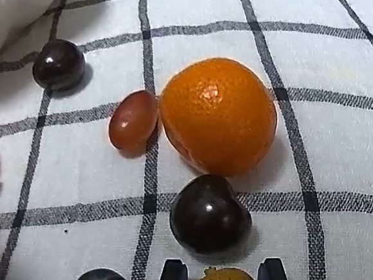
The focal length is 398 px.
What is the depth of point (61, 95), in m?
0.194
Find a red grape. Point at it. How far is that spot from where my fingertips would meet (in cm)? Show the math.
Where the fingertips would meet: pixel (224, 274), depth ≈ 12.9 cm
Red grape: pixel (134, 119), depth ≈ 16.1 cm
Forward = object depth − fingertip depth = 16.1 − 12.9 = 3.2 cm
Right of the fingertips ≈ -3.7 cm
Down from the fingertips ≈ -5.5 cm
Straight-line distance = √(forward² + right² + down²) = √(3.2² + (-3.7)² + (-5.5)²) = 7.4 cm
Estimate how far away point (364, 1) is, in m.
0.206
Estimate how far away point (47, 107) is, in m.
0.191
